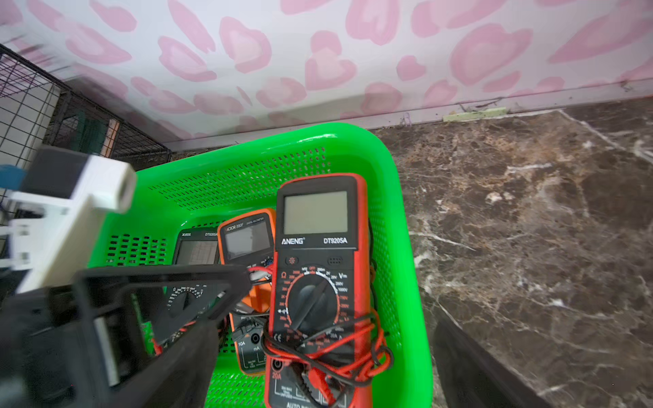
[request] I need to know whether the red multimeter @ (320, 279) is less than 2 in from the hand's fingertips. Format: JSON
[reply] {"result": false}
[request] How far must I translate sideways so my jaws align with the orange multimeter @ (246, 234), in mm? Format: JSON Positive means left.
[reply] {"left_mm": 87}
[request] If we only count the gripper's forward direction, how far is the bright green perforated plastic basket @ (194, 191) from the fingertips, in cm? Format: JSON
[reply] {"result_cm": 22.2}
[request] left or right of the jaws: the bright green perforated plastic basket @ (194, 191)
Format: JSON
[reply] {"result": "left"}
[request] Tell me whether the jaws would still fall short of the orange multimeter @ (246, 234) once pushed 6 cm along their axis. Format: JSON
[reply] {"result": true}
